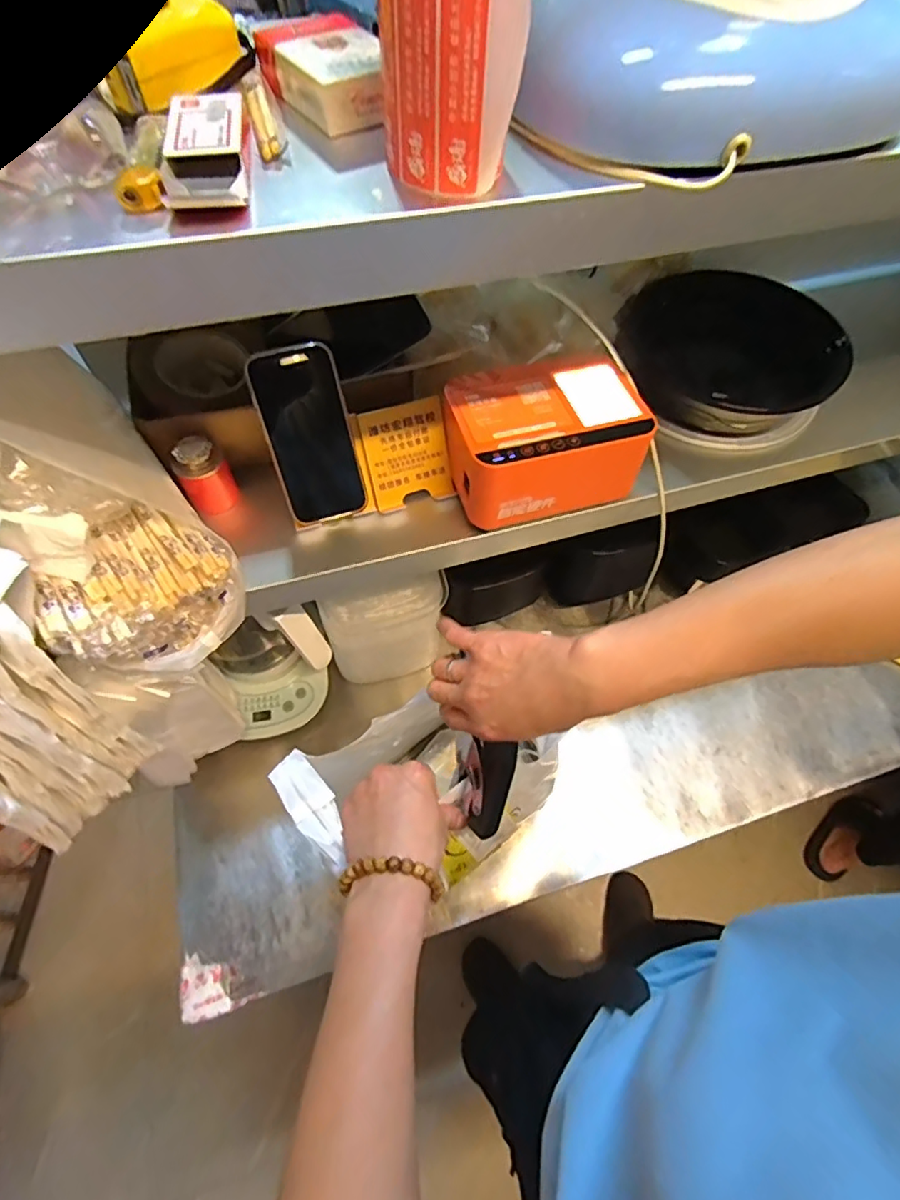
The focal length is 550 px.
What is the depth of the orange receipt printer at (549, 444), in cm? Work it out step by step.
Opposite edges: (448, 459), (652, 413)
True size ≈ 19.6 cm
Apparent size = √((652 - 448)² + (459 - 413)²) = 209 px
Distance from the camera = focal length × true size / apparent size = 550 × 19.6 / 209 = 51.6 cm
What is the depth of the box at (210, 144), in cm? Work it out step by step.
Opposite edges: (204, 93), (204, 210)
True size ≈ 5.8 cm
Apparent size = 210 - 93 = 117 px
Distance from the camera = focal length × true size / apparent size = 550 × 5.8 / 117 = 27.3 cm
